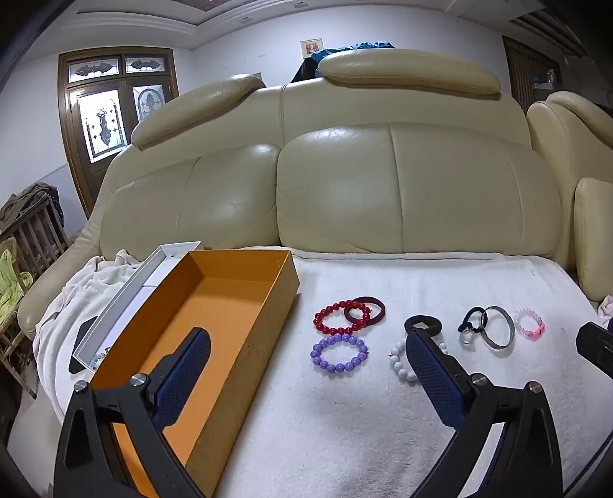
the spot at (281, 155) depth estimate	50cm.
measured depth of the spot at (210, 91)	53cm.
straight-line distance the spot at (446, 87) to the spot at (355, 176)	40cm.
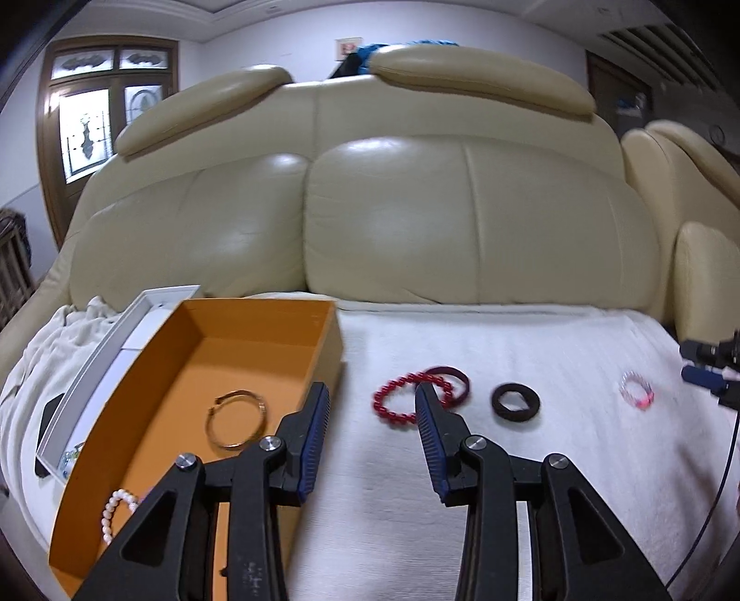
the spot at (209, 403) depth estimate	25cm.
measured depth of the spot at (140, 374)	22cm.
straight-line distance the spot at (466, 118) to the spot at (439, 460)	56cm.
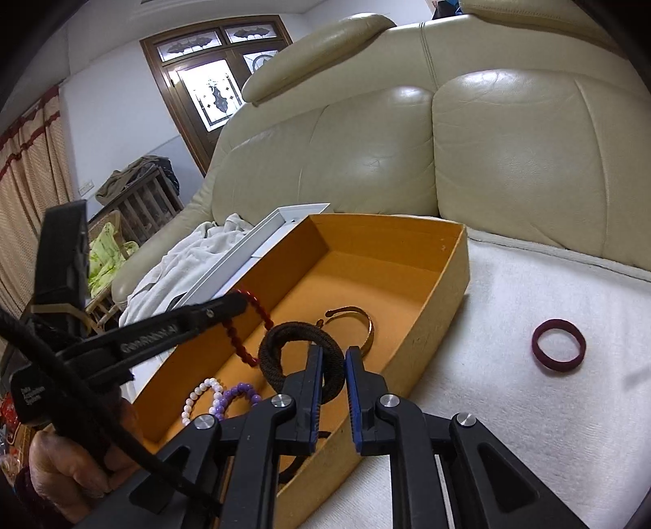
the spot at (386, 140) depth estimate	35cm.
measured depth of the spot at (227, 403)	22cm.
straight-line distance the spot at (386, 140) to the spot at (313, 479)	43cm.
